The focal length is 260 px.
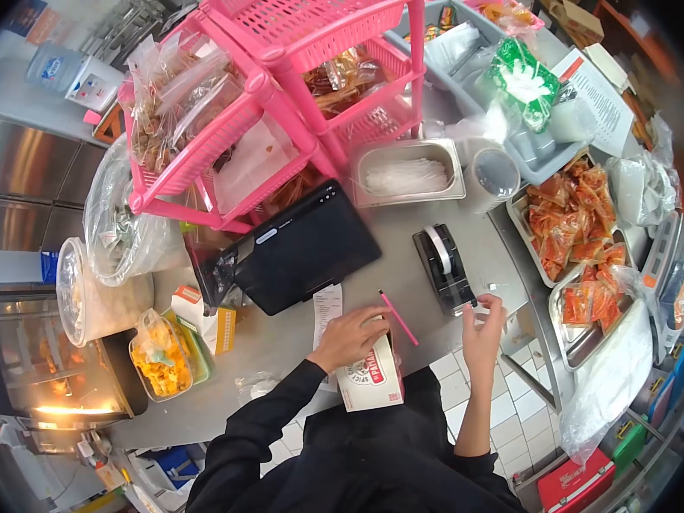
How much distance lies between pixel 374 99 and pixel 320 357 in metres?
0.408

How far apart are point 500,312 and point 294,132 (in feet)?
1.253

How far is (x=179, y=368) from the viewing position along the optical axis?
1.798ft

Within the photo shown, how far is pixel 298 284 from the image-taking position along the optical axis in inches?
19.34

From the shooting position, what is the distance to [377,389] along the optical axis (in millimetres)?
425

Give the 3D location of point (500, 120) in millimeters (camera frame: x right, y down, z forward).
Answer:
(278, -237, 351)

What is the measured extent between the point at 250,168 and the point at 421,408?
1.832 ft

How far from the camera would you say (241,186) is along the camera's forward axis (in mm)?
396

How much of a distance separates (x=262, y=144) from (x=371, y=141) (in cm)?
22.1

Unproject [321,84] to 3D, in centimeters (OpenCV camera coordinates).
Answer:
(-2.9, -27.7, 35.6)

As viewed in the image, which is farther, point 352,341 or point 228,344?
point 228,344

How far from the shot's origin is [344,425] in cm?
43.2

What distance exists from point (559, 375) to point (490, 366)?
0.315 m

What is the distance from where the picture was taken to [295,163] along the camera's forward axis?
332mm

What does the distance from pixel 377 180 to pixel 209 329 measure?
491mm

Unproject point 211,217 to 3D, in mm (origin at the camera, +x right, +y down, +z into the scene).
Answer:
(-179, -55, 330)

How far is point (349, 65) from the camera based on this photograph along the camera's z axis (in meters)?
0.341

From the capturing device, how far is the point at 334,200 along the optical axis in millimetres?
400

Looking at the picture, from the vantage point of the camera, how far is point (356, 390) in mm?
431
